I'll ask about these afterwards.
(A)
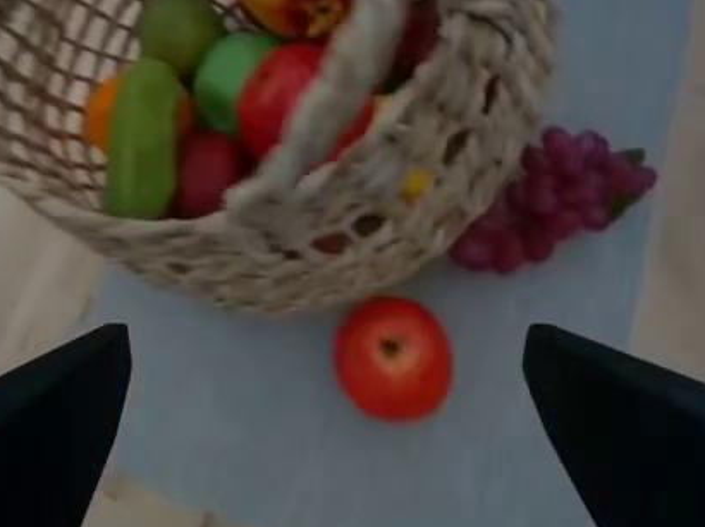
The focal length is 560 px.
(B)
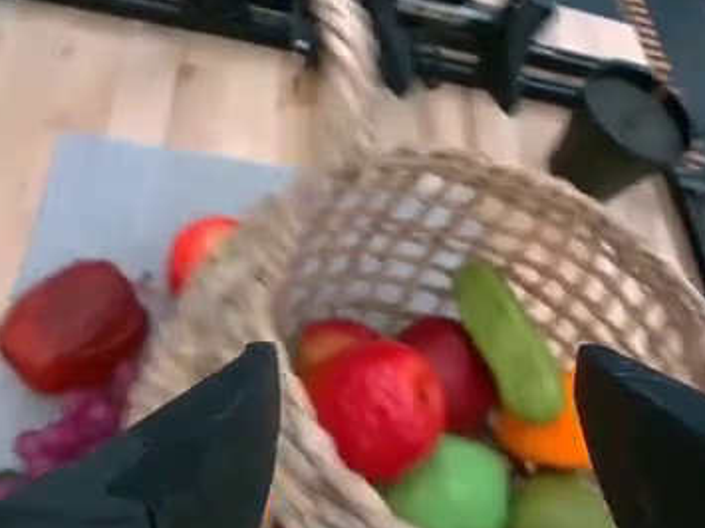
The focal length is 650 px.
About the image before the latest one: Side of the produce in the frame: left.
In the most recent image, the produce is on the right.
